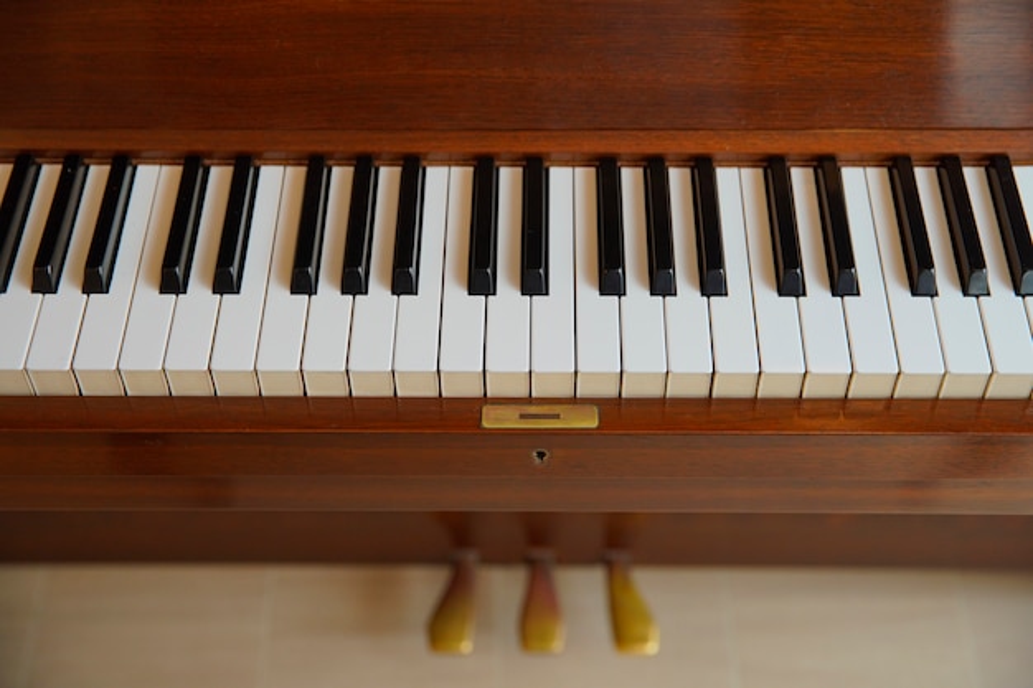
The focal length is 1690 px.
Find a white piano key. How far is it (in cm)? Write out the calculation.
Position in the image: (424, 299)
Edge pixels: (411, 395), (439, 167)
Apparent size = √((439 − 411)² + (395 − 167)²) = 230 px
Physical size ≈ 12.7 cm
Depth = focal length × physical size / apparent size = 1690 × 12.7 / 230 = 93.3 cm
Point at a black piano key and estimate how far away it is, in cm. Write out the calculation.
Position in the image: (60, 226)
Edge pixels: (42, 292), (78, 155)
Apparent size = √((78 − 42)² + (292 − 155)²) = 142 px
Physical size ≈ 8.1 cm
Depth = focal length × physical size / apparent size = 1690 × 8.1 / 142 = 96.4 cm
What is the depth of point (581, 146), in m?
0.976
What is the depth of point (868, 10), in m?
0.987
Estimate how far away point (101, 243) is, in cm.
95.4
